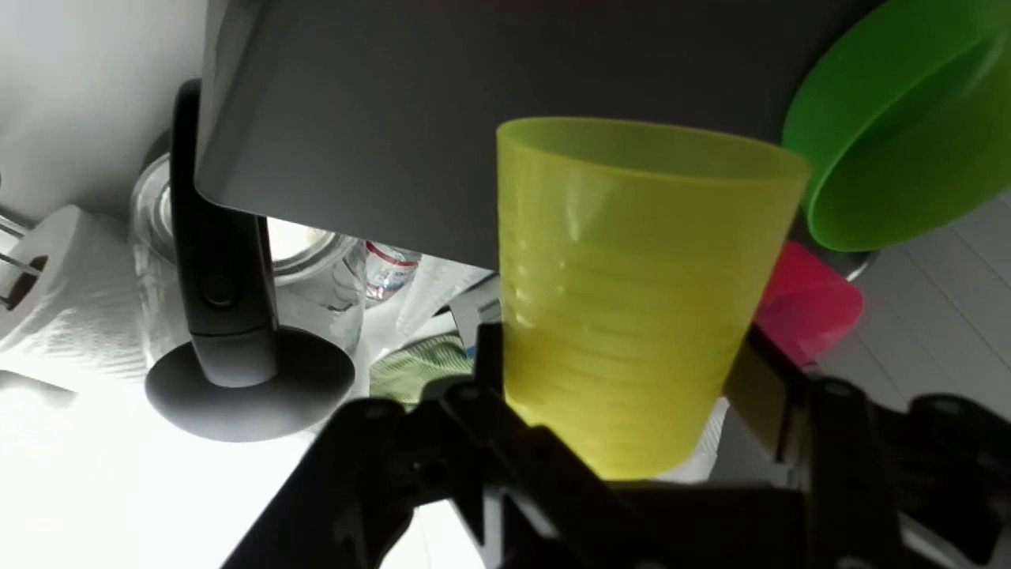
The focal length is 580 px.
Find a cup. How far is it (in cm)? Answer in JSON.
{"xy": [633, 301], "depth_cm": 11.9}
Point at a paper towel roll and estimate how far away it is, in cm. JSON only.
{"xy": [80, 284], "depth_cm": 37.7}
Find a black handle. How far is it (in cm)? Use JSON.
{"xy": [225, 260], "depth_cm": 28.0}
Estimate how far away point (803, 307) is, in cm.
34.0
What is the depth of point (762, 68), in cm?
22.5
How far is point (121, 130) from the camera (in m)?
0.382
